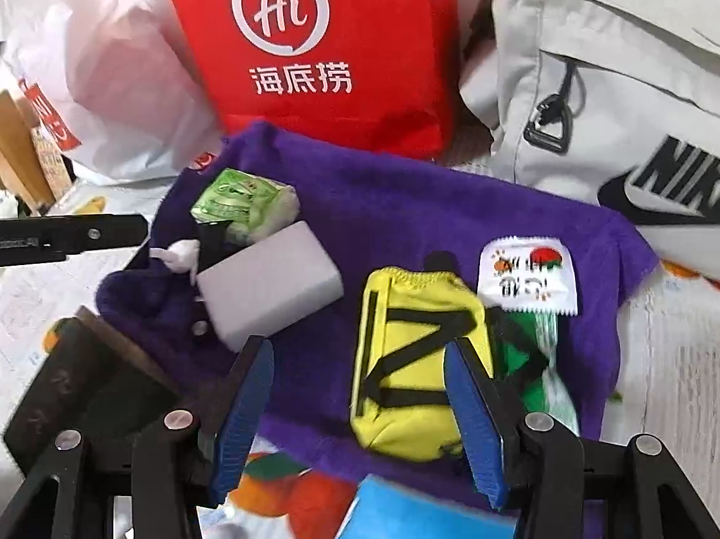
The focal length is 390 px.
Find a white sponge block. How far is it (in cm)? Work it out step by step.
Pixel: (268, 283)
Edges: (209, 317), (328, 255)
Size in the image = √((328 − 209)² + (317 − 255)²) = 134 px
Real size ≈ 8.1 cm
Depth = focal length × real size / size in the image = 390 × 8.1 / 134 = 23.6 cm
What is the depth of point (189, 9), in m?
0.272
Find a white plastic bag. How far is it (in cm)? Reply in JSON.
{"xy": [98, 55], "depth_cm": 27.3}
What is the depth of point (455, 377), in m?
0.106
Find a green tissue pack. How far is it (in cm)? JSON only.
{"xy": [244, 198], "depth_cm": 29.2}
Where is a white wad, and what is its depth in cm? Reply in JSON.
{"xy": [180, 254], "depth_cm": 27.5}
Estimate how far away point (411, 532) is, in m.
0.117
